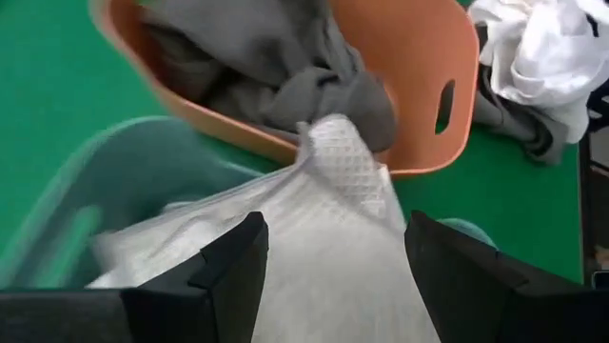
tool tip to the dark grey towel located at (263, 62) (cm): 18.6
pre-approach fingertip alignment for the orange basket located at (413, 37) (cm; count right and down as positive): 9.9, -8.1
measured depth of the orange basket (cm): 31.9
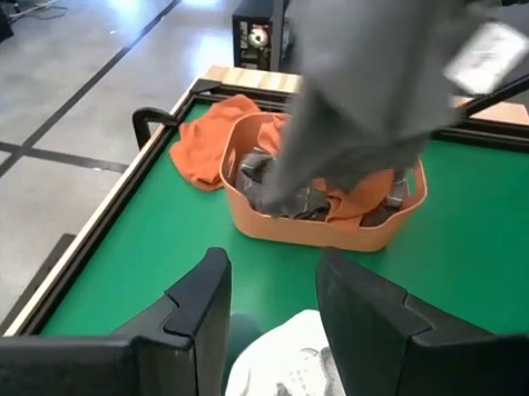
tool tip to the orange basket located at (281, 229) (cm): 42.2
